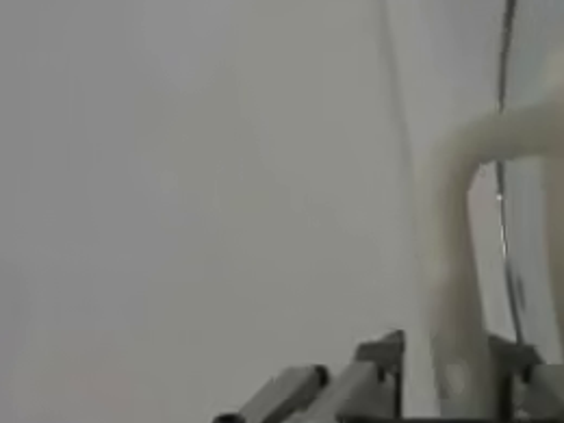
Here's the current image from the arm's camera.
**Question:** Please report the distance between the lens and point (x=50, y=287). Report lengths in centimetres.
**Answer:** 58.7 centimetres

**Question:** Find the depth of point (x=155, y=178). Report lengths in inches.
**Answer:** 23.3 inches

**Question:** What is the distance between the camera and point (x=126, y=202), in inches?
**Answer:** 23.3 inches

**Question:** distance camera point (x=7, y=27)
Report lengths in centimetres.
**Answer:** 60.0 centimetres

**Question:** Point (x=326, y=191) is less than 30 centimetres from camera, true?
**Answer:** nope

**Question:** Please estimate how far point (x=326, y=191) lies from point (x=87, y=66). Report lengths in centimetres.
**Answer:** 21.3 centimetres

